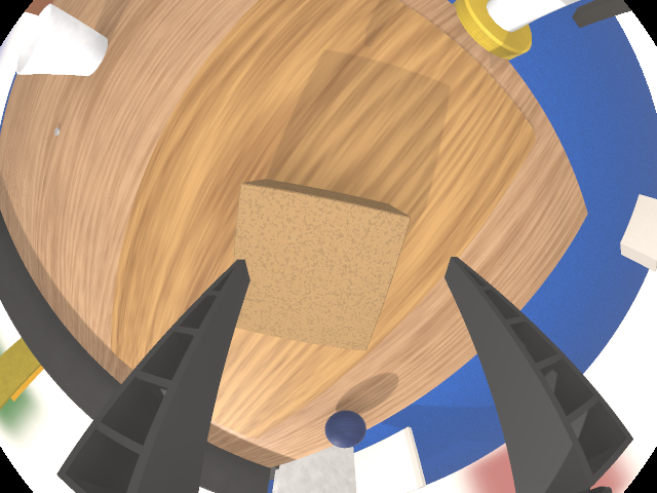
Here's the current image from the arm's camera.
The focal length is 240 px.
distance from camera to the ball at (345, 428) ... 24.0 cm
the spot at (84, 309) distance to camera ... 24.2 cm
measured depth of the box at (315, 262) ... 14.7 cm
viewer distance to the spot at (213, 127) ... 17.2 cm
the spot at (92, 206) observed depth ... 19.2 cm
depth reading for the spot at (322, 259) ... 14.6 cm
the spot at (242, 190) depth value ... 13.3 cm
